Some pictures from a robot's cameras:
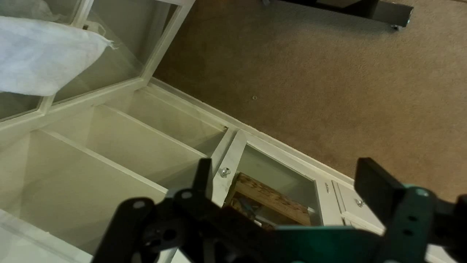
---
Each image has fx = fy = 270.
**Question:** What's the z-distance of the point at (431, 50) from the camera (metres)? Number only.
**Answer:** 1.16

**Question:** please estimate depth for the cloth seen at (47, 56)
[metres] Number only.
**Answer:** 0.53

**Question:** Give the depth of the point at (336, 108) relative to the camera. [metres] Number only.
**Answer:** 1.31

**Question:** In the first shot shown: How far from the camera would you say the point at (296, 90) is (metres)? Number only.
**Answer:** 1.32

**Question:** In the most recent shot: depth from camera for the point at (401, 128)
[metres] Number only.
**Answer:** 1.28

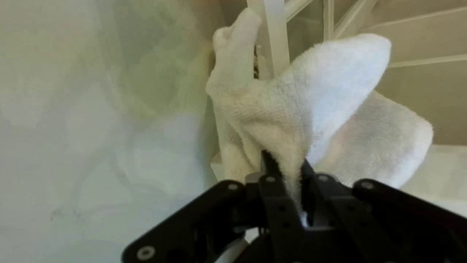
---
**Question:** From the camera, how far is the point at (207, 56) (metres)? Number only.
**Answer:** 0.39

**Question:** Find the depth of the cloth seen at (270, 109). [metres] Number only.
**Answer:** 0.15

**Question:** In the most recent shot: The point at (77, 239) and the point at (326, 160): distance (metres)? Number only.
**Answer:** 0.26

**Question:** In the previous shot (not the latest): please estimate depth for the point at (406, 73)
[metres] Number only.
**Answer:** 1.20

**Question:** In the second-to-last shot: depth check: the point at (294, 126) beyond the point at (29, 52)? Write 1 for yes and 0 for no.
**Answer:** 1

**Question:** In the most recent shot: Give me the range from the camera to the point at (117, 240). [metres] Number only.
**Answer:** 0.31

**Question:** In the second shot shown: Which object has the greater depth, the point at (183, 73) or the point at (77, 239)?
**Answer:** point at (183, 73)

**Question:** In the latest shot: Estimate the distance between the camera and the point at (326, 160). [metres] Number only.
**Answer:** 0.19

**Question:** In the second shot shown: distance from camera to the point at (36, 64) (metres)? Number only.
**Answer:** 0.24

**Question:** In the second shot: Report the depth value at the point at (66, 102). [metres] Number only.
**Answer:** 0.26

